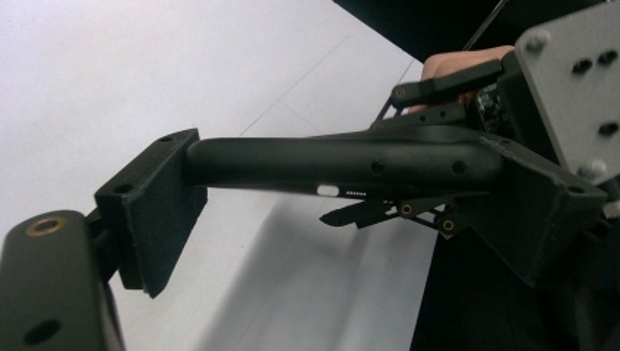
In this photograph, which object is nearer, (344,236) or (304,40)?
(344,236)

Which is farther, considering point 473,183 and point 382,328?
point 382,328

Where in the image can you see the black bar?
(337, 157)

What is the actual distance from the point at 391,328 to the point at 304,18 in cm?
37.2

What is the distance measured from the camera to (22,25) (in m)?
0.246

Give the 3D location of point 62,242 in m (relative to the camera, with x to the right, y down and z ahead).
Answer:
(-0.048, 0.013, 0.061)

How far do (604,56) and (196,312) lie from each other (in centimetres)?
22.6

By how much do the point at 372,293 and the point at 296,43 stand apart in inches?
11.35

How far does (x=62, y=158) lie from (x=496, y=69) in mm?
264

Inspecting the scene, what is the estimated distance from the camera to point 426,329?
0.825 feet

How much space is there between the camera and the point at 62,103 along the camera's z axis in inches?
8.89

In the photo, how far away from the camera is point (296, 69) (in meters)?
0.350

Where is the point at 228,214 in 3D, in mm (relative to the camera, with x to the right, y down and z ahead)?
(-59, 28, 231)

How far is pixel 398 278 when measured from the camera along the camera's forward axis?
0.260 m

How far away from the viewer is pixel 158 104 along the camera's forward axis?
0.257 m

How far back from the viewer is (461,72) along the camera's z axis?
0.549 ft

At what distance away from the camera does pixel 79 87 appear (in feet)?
0.780

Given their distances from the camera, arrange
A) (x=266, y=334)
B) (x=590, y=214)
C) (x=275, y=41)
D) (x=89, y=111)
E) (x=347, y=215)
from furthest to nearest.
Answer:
(x=275, y=41), (x=89, y=111), (x=266, y=334), (x=347, y=215), (x=590, y=214)
